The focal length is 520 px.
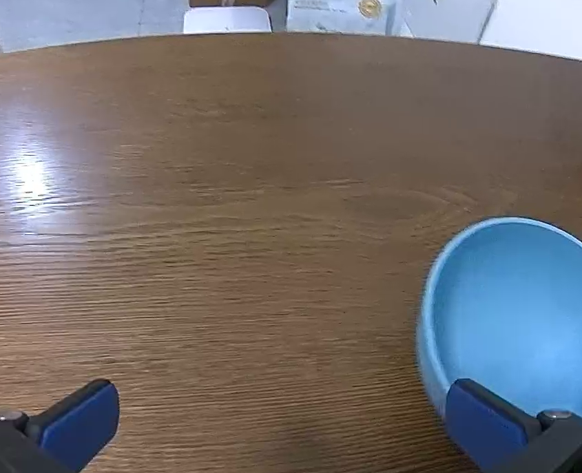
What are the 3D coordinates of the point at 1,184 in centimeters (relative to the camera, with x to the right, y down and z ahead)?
(-22.7, -4.3, 35.9)

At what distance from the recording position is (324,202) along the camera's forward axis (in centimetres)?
37.9

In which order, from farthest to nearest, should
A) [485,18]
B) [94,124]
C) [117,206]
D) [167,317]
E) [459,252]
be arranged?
1. [485,18]
2. [94,124]
3. [117,206]
4. [167,317]
5. [459,252]

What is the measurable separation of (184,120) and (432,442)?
12.11 inches

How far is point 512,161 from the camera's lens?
42.9 cm

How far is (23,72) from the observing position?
0.43 metres

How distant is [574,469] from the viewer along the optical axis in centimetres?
7.9

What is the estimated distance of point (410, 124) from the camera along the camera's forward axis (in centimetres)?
43.8

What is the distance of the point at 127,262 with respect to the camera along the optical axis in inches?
13.12

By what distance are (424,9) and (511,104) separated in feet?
3.03

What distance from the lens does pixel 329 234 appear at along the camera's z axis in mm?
363

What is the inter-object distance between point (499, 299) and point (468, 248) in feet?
0.18

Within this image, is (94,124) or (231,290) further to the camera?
(94,124)

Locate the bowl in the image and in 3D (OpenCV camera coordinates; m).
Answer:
(529, 321), at (0.161, 0.056, 0.318)

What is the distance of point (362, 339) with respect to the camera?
0.32 meters

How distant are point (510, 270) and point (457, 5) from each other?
99.9cm

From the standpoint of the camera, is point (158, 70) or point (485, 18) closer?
point (158, 70)

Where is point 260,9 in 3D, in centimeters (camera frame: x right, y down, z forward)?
(-11.3, -84.2, 178.4)
